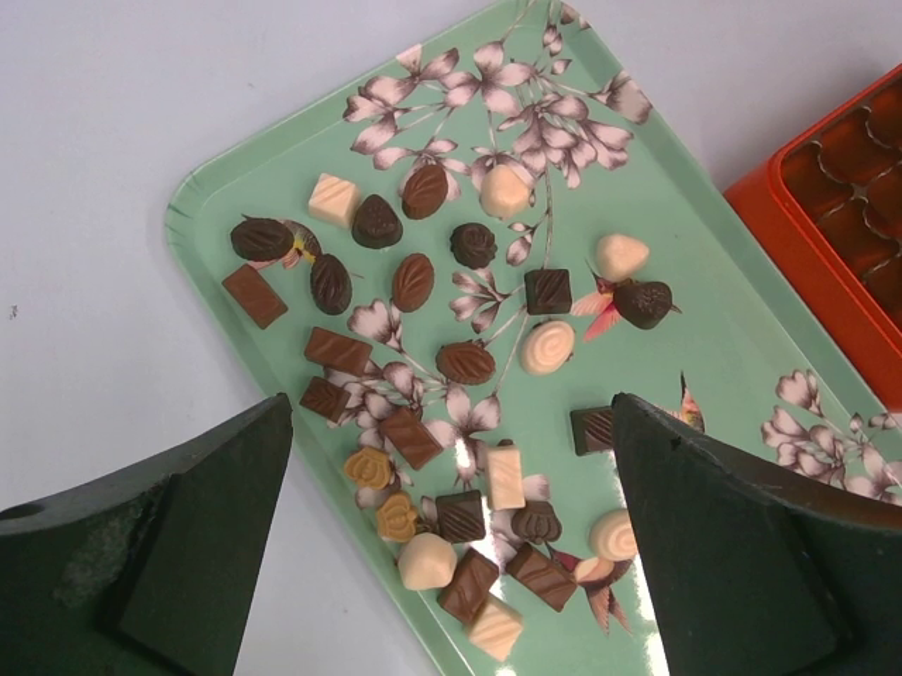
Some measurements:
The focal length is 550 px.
Operator: Which side of the image is free of the tray at [765, 376], right or left?
Robot: Left
Operator: Suppose two copies of the chocolate at [245, 282] slid sideways at the same speed in opposite directions. Which way, right or left, is the one that exits the photo last going?
Robot: Right
Operator: Moving sideways, through which edge could the tray at [765, 376] leave the frame after the shorter trip: left or right?
Robot: Right
